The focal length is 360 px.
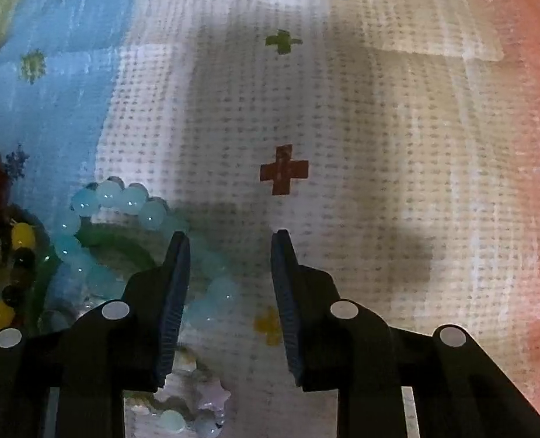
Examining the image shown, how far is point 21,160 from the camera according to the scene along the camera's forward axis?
0.151 metres

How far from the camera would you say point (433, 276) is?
0.421 feet

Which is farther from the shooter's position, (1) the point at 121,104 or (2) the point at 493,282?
(1) the point at 121,104

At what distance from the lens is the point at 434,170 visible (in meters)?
0.134

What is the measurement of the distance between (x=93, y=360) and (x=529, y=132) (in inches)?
7.37

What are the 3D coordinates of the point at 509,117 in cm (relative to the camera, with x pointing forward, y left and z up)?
(13.6, -11.4, 4.1)

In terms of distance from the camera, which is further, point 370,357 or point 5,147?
point 5,147

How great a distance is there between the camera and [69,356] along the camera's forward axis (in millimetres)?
64

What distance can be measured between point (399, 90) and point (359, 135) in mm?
29

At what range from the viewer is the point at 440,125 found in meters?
0.137

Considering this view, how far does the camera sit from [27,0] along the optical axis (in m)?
0.173

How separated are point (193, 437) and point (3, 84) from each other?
0.212 m

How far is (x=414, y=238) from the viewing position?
13.1 cm

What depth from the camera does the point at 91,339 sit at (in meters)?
0.069

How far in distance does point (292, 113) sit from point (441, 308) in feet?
0.324

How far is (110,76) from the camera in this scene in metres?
0.152

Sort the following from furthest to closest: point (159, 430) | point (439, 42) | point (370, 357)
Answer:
point (439, 42), point (159, 430), point (370, 357)

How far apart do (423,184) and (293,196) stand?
53 millimetres

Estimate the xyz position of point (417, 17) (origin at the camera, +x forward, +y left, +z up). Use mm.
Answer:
(147, -76, 96)

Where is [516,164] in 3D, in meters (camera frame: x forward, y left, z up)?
(0.133, -0.112, 0.019)

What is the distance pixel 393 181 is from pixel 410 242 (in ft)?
0.081

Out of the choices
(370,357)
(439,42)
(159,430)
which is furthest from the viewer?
(439,42)
